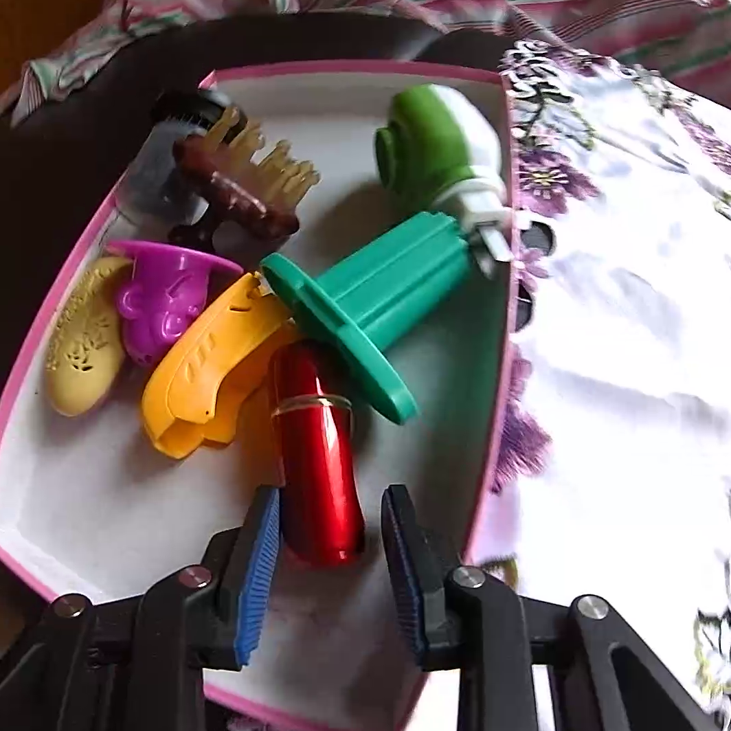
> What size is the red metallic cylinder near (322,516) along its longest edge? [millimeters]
69 millimeters
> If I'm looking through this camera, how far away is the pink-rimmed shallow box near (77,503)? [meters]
0.154 meters
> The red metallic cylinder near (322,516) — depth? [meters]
0.117 meters
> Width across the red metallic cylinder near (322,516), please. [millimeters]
21 millimeters
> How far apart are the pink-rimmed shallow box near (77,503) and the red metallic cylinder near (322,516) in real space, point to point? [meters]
0.114 meters
